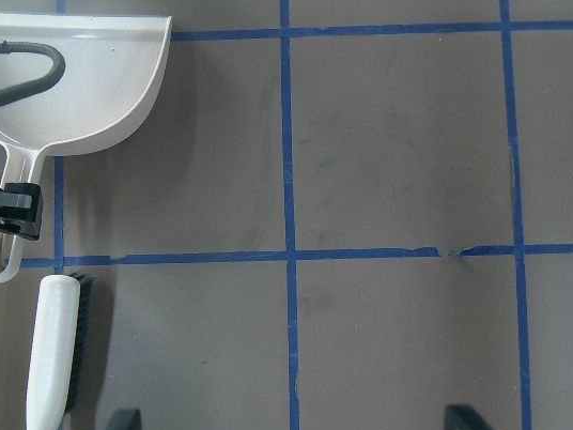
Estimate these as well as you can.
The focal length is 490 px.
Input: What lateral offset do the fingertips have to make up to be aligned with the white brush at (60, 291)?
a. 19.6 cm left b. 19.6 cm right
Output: a.
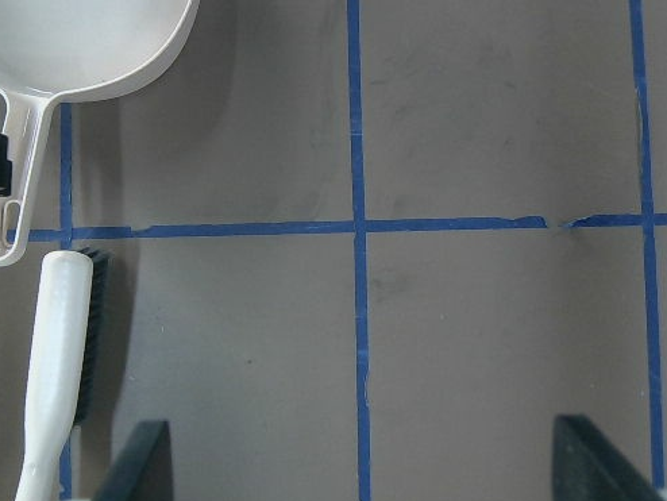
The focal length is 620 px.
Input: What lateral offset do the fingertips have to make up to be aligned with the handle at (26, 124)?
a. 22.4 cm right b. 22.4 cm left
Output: b.
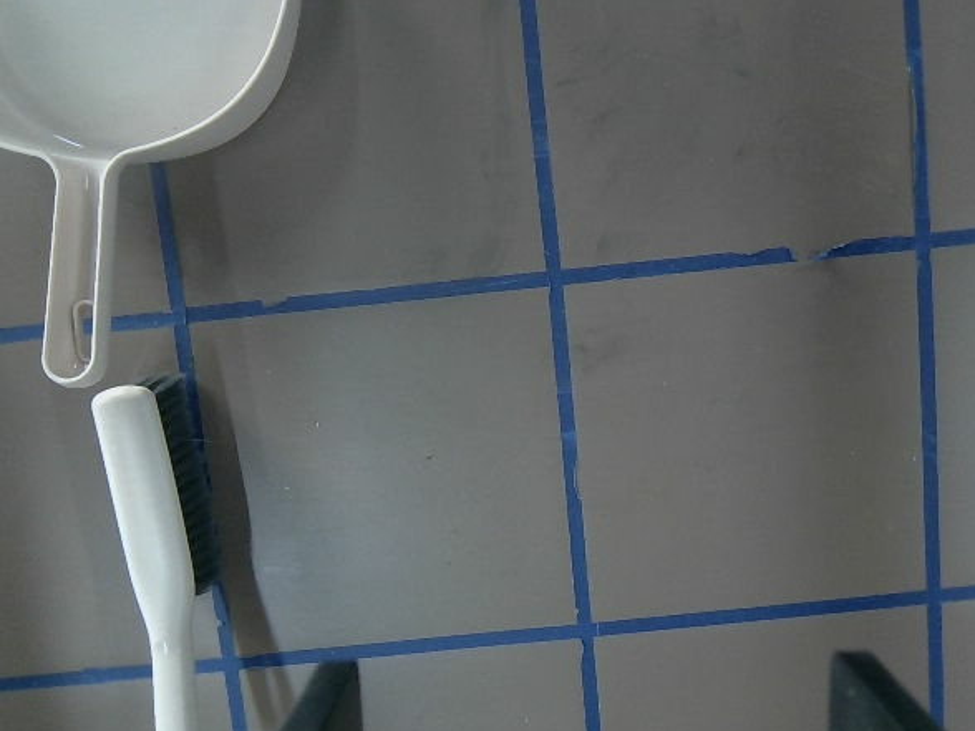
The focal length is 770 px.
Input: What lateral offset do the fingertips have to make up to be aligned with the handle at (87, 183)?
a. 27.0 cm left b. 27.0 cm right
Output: a.
